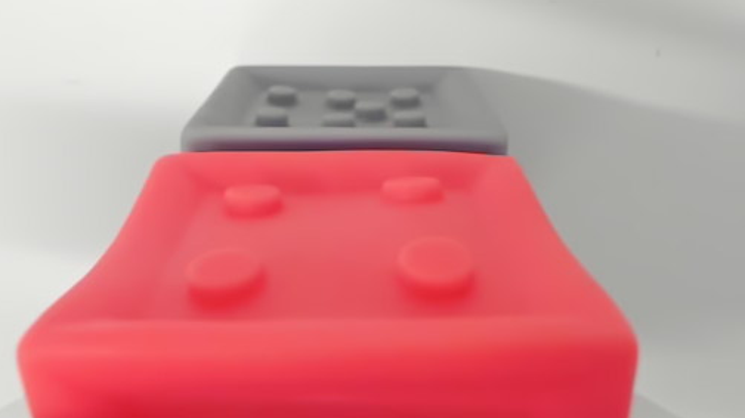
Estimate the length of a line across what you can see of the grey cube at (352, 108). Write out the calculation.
Actual size ~ 5.3 cm
Edges: (202, 107), (491, 110)
Size in the image = sqrt((491 - 202)**2 + (110 - 107)**2) = 289 px
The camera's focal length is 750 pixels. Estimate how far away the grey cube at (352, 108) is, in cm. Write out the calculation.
Depth = focal length * actual size / size in the image = 750 * 5.3 / 289 = 13.8 cm
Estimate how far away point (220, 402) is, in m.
0.07
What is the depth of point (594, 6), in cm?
16.5
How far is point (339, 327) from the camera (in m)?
0.07
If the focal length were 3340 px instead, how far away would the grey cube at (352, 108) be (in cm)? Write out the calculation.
Depth = focal length * actual size / size in the image = 3340 * 5.3 / 289 = 61.3 cm
